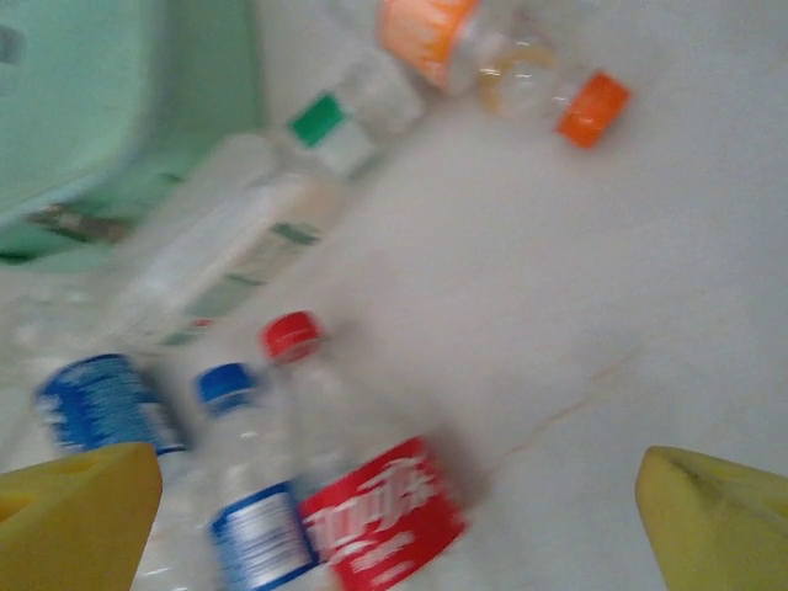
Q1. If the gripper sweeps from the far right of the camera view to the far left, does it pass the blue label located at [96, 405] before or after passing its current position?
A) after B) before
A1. A)

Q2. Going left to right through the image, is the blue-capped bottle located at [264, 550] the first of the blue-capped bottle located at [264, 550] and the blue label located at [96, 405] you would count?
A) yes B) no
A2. B)

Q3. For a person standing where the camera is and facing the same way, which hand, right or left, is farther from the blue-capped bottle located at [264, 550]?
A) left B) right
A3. B)

